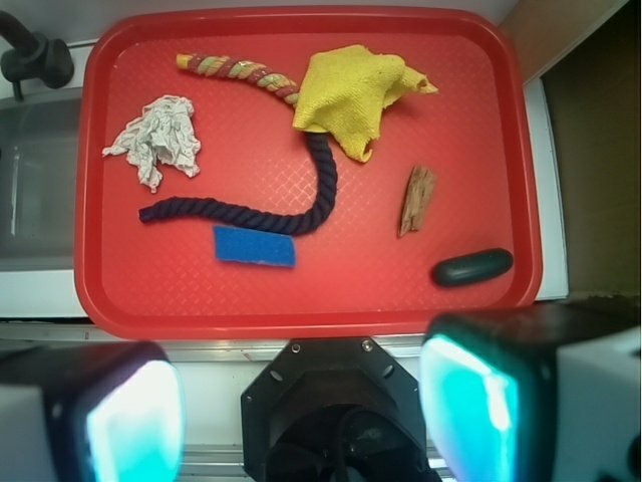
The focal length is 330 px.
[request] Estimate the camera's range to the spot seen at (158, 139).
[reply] Roughly 28.1 cm
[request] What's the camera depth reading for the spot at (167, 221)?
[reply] Roughly 29.6 cm
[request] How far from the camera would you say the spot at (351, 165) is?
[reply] Roughly 30.7 cm
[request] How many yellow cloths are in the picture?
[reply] There is one yellow cloth.
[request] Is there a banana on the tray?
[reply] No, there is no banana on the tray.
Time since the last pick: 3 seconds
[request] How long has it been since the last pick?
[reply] 3 seconds
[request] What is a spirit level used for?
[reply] A spirit level is used to check whether a surface is level or upright.
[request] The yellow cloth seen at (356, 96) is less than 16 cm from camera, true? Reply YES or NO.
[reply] NO
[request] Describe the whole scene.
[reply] A red tray holds a few small items, including a yellow cloth, a crumpled white cloth-like item, a dark rope, a blue rectangular pad, a brown piece that looks like wood and a smooth dark oblong object. Part of a sink and tap can be seen at the left. Gripper parts with a bright bluish glow show at the bottom.
